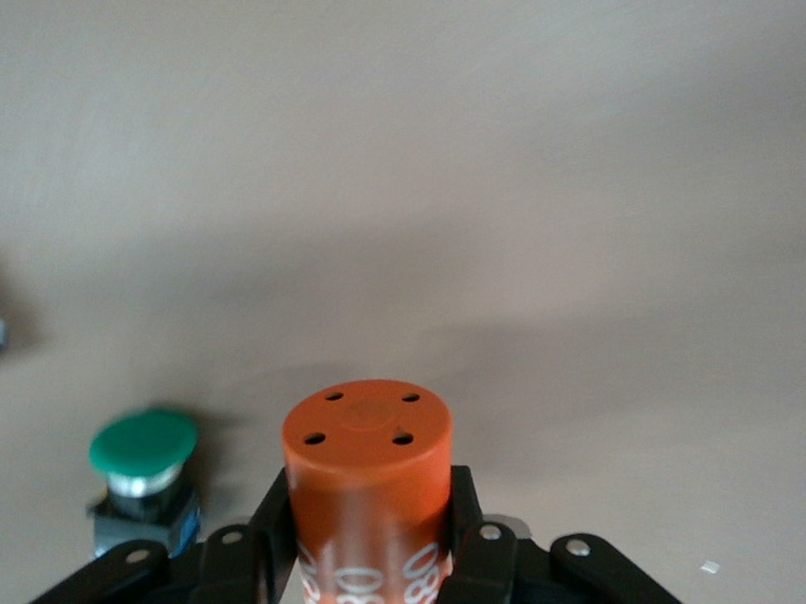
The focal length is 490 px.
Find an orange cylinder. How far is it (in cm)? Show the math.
Position in the image: (365, 443)
Edge pixels: (290, 492), (448, 492)
Span in pixels = 448 - 290 = 158 px
Physical span: about 4.2 cm
Distance = focal length * physical span / span in pixels = 490 * 4.2 / 158 = 13.0 cm
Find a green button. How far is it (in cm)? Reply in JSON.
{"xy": [144, 443], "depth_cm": 19.7}
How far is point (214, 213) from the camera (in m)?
0.185
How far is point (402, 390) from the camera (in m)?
0.148
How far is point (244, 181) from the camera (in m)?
0.181
